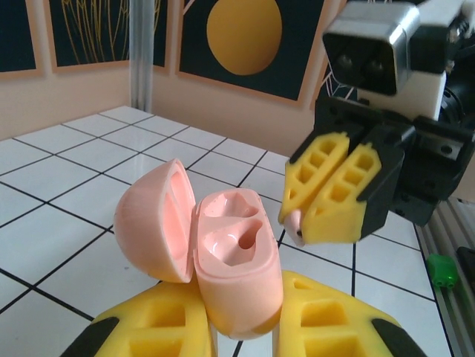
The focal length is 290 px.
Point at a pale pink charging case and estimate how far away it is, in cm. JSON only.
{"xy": [165, 234], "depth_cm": 6.4}
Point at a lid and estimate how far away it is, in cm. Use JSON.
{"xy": [156, 210], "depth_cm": 6.4}
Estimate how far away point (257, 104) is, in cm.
70.5
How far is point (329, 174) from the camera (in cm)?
18.1
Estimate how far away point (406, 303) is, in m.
0.343
